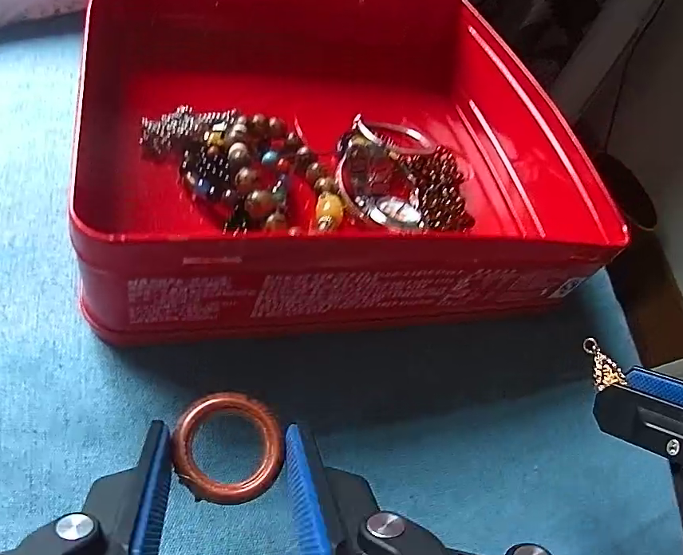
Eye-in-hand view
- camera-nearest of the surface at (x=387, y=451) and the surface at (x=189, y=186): surface at (x=387, y=451)
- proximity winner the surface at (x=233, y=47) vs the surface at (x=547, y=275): surface at (x=547, y=275)
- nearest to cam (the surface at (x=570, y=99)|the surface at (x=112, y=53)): surface at (x=112, y=53)
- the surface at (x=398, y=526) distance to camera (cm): 7.6
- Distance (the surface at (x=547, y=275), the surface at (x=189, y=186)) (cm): 16.8
